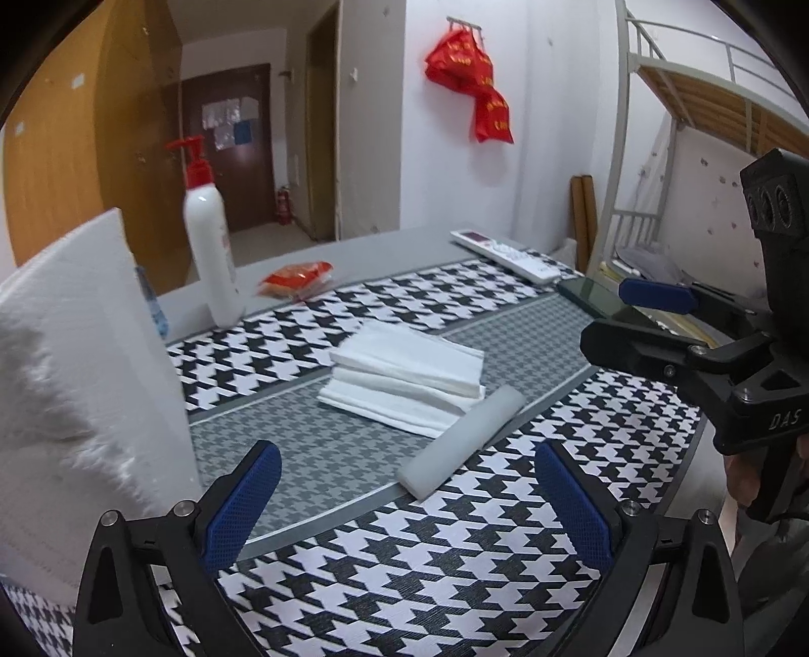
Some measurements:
(1) The bent white foam tube at [448, 453] — depth?
Solution: 17.4 cm
(2) the bent white foam tube at [448, 453], width
Solution: 2.2 cm
